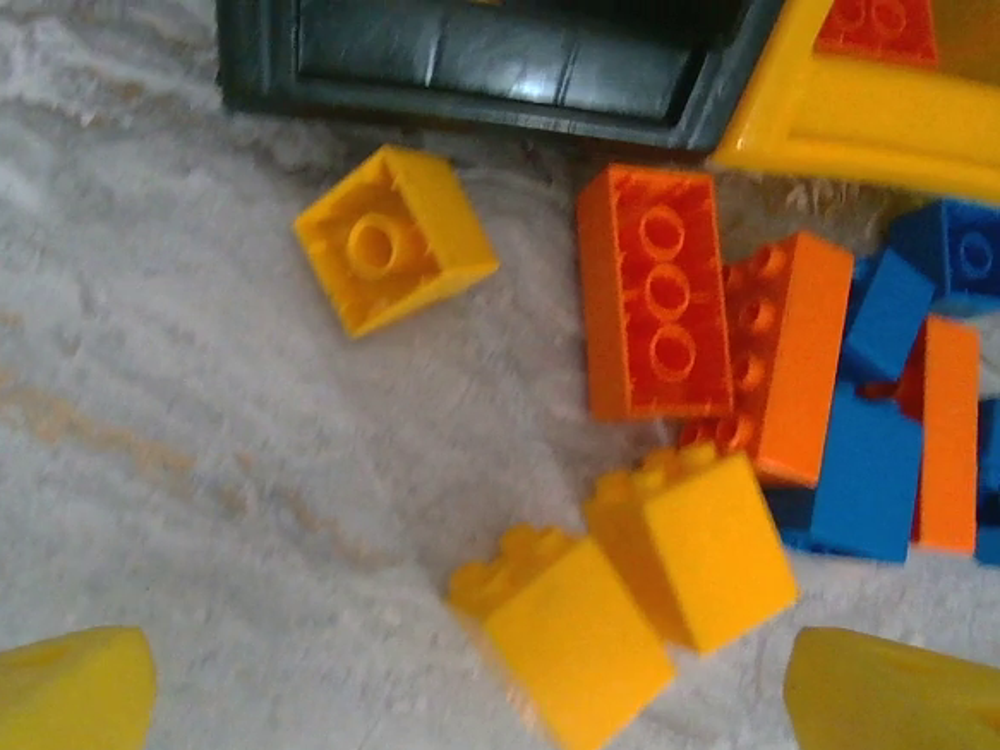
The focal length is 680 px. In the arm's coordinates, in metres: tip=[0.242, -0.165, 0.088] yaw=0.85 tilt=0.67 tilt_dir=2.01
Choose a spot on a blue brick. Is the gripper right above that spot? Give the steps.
Blue brick: pixel (856, 514)
Spot straight below the gripper: (375, 605)
Offset right in the picture ≈ 0.116 m
Offset up in the picture ≈ 0.022 m
Picture right, in the arm's axes = (cos(yaw), sin(yaw)) = (cos(0.85), sin(0.85)) = (0.660, 0.751)
Picture up, in the arm's axes = (-sin(yaw), cos(yaw)) = (-0.751, 0.660)
Move = offset right × picture right + offset up × picture up = 0.116 × (0.660, 0.751) + 0.022 × (-0.751, 0.660) = (0.060, 0.102) m
Goal = tip + move = (0.242, -0.165) + (0.060, 0.102) = (0.302, -0.063) m
Length of the move = √(0.060² + 0.102²) = 0.118 m
Lined up (within 0.02 m)? 0.118 ≥ 0.02, so no
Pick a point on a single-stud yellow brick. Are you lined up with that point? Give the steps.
Single-stud yellow brick: pixel (551, 608)
Spot straight below the gripper: (375, 605)
Offset right in the picture ≈ 0.032 m
Offset up in the picture ≈ 0.001 m
Picture right, in the arm's axes = (cos(yaw), sin(yaw)) = (cos(0.85), sin(0.85)) = (0.660, 0.751)
Picture up, in the arm's axes = (-sin(yaw), cos(yaw)) = (-0.751, 0.660)
Move = offset right × picture right + offset up × picture up = 0.032 × (0.660, 0.751) + 0.001 × (-0.751, 0.660) = (0.020, 0.025) m
Goal = tip + move = (0.242, -0.165) + (0.020, 0.025) = (0.262, -0.140) m
Length of the move = √(0.020² + 0.025²) = 0.032 m
Lined up (within 0.02 m)? 0.032 ≥ 0.02, so no
